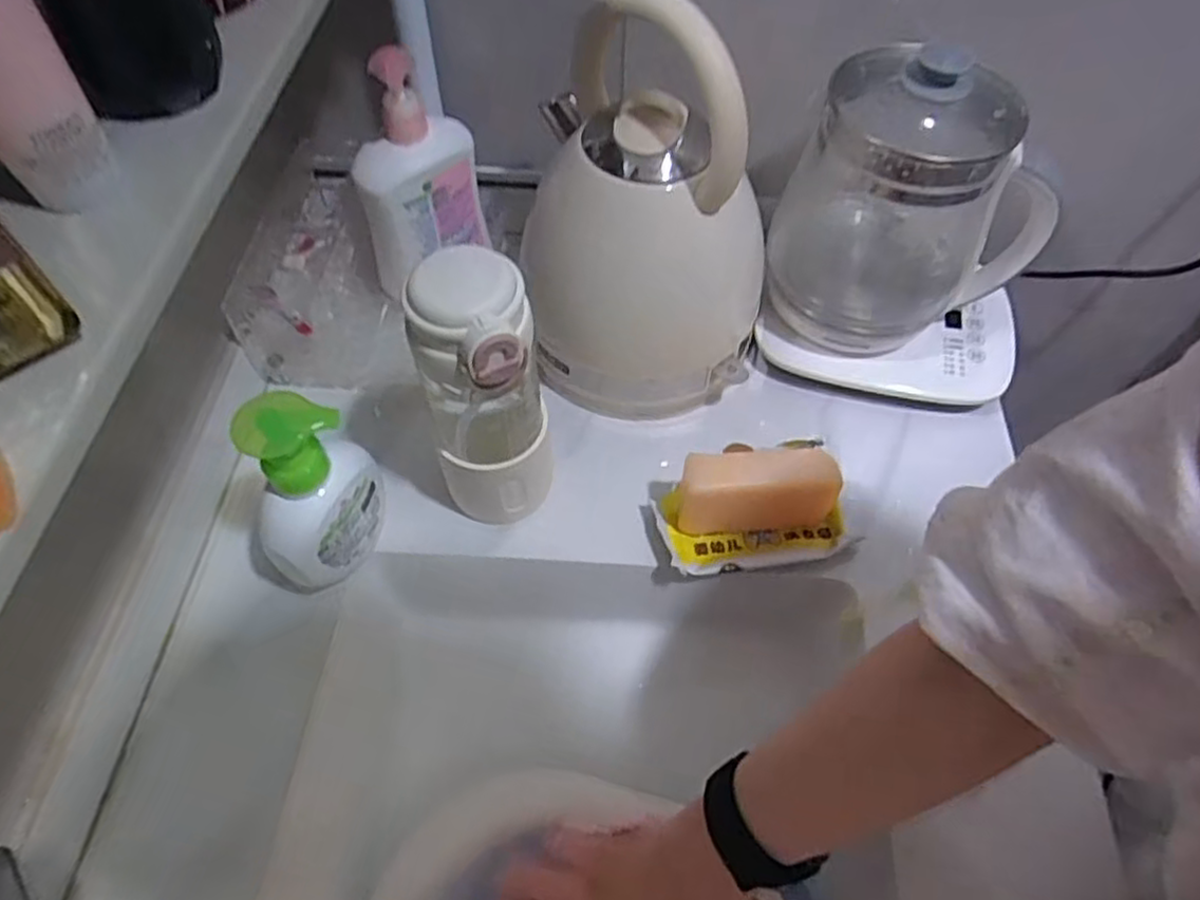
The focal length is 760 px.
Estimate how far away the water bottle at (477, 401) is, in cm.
47.4
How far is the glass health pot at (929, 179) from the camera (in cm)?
54.8
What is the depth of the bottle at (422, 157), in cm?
57.4
